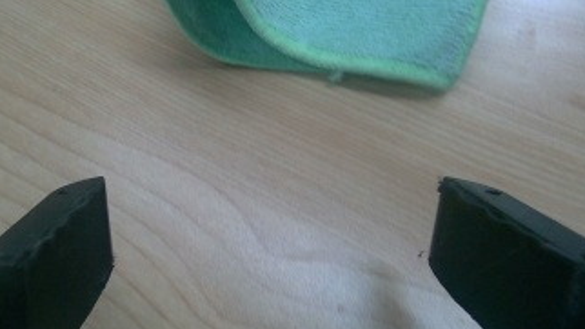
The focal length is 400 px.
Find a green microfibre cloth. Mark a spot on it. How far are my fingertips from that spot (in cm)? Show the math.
Where the fingertips would meet: pixel (266, 197), depth ≈ 11.2 cm
Green microfibre cloth: pixel (373, 15), depth ≈ 15.8 cm
Ahead = object depth − fingertip depth = 15.8 − 11.2 = 4.6 cm
Right of the fingertips ≈ 4.6 cm
Down from the fingertips ≈ -7.0 cm
Distance = √(ahead² + right² + down²) = √(4.6² + 4.6² + (-7.0)²) = 9.6 cm
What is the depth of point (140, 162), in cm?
15.2
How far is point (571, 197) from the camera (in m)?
0.131
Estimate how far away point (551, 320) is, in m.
0.064
